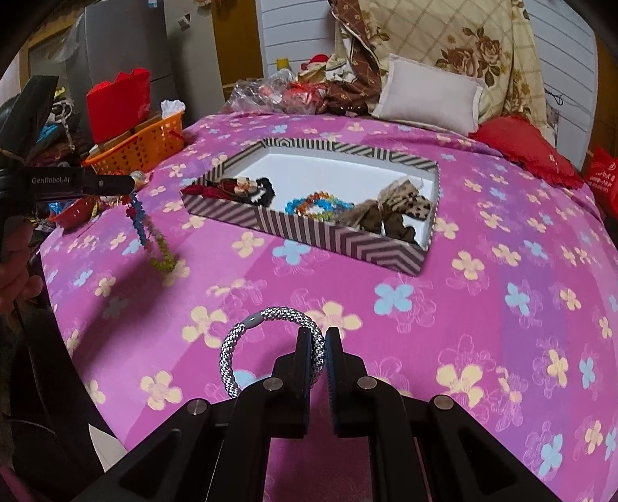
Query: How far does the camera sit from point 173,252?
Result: about 0.275 m
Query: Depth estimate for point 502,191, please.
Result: about 0.347 m
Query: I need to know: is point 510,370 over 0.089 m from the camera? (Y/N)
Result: Y
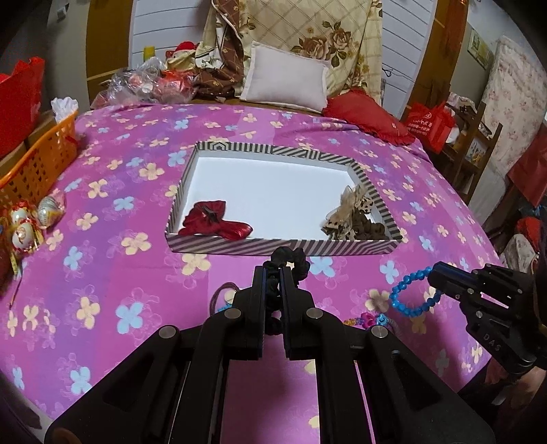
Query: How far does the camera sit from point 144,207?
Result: about 0.281 m
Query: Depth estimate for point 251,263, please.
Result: about 0.252 m
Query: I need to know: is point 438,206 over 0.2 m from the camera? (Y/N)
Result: Y
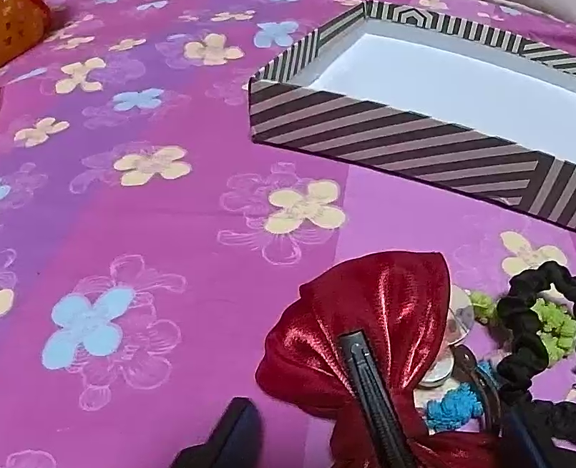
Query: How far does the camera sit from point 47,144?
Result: about 0.255 m
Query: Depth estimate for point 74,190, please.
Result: about 0.215 m
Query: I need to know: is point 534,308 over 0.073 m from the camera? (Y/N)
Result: Y
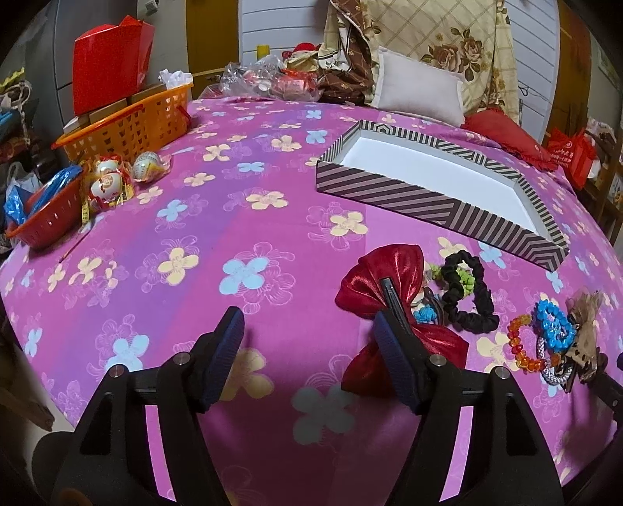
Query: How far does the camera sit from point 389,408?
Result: about 0.111 m
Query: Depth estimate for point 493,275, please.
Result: about 0.178 m
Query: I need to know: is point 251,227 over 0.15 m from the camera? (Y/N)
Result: Y
